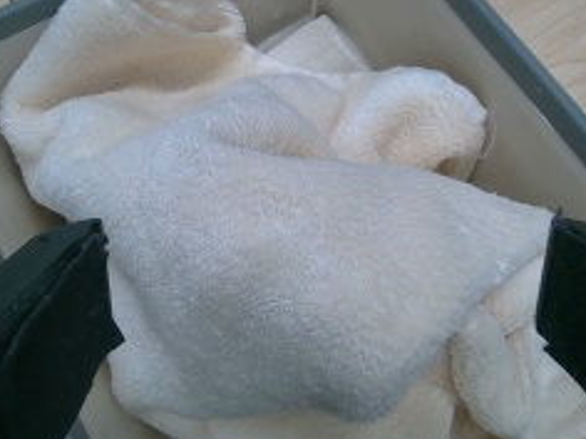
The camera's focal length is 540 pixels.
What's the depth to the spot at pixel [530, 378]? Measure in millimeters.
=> Approx. 189 millimeters
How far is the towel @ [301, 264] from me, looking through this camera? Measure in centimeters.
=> Approx. 13.5 centimeters
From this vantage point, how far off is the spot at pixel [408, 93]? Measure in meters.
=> Approx. 0.212 meters
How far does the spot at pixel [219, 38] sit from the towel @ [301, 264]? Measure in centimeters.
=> Approx. 14.1 centimeters
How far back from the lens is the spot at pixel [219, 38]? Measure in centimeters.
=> Approx. 23.6 centimeters
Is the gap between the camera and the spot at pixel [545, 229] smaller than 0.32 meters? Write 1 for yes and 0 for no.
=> 1
